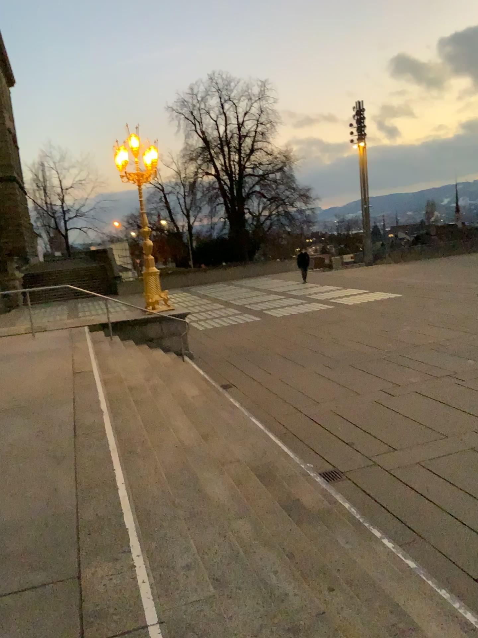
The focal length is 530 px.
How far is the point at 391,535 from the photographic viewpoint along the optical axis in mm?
4531

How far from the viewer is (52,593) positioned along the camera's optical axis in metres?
2.57

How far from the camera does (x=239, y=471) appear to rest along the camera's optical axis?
4.89 metres

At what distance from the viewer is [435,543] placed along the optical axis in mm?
4457

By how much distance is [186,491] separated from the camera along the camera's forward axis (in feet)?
13.2

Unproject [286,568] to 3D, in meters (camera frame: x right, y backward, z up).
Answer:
(0.31, -3.37, -1.63)

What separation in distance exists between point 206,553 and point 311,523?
134cm

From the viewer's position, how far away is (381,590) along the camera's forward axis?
3428 millimetres

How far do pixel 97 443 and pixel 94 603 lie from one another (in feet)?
6.67

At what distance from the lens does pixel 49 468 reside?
4.03 m

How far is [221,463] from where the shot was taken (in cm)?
489

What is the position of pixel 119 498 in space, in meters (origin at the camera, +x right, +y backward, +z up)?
(-0.79, -3.52, -1.24)

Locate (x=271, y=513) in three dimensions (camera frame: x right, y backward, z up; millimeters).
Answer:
(265, -4199, -1595)

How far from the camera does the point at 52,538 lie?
121 inches
